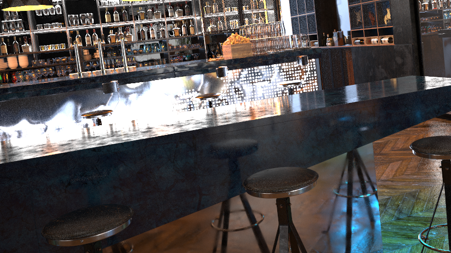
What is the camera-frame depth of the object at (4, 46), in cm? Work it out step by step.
Edges: (2, 37), (4, 54)
Actual span parallel to the image plane ~ 28.6 cm
Apparent span = sqrt((4 - 2)**2 + (54 - 37)**2) = 17 px
Focal length ~ 480 px
Distance from the camera = focal length * actual span / apparent span = 480 * 28.6 / 17 = 807.5 cm
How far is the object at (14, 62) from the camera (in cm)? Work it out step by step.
Edges: (7, 63), (28, 60)
Actual span parallel to the image plane ~ 35.2 cm
Apparent span = sqrt((28 - 7)**2 + (63 - 60)**2) = 21 px
Distance from the camera = focal length * actual span / apparent span = 480 * 35.2 / 21 = 804.6 cm
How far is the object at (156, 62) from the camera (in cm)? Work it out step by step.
Edges: (147, 63), (166, 61)
Actual span parallel to the image plane ~ 34.2 cm
Apparent span = sqrt((166 - 147)**2 + (63 - 61)**2) = 19 px
Distance from the camera = focal length * actual span / apparent span = 480 * 34.2 / 19 = 864.0 cm
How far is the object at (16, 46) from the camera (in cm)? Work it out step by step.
Edges: (14, 36), (16, 53)
Actual span parallel to the image plane ~ 29.2 cm
Apparent span = sqrt((16 - 14)**2 + (53 - 36)**2) = 17 px
Distance from the camera = focal length * actual span / apparent span = 480 * 29.2 / 17 = 824.5 cm
